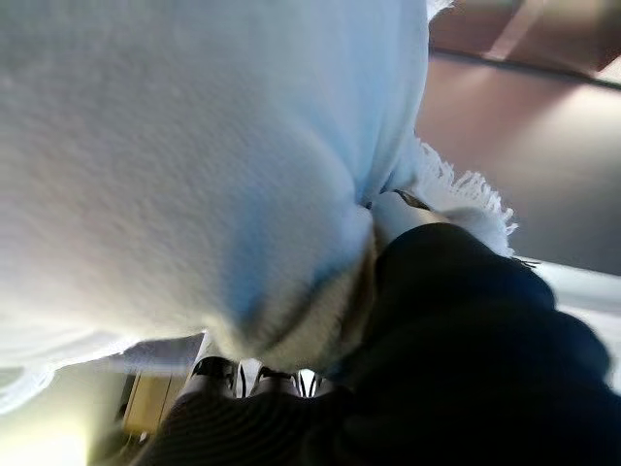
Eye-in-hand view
Prompt: What's the camera's distance to the spot at pixel x=171, y=391? Answer in a sentence.
Response: I'd say 118.7cm.

